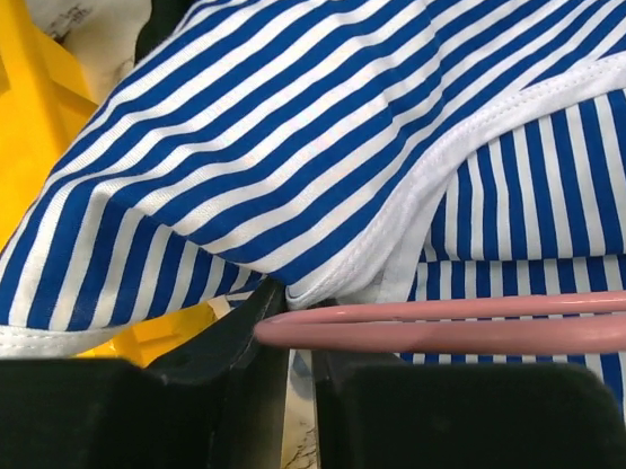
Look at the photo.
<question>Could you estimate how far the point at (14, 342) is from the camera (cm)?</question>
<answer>10.9cm</answer>
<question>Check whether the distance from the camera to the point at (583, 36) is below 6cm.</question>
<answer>no</answer>
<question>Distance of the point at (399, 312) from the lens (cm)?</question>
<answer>9.9cm</answer>
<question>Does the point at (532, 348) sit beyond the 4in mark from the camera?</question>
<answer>no</answer>
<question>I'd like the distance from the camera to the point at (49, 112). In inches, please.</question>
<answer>7.1in</answer>
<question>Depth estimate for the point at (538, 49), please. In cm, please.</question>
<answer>16.2cm</answer>
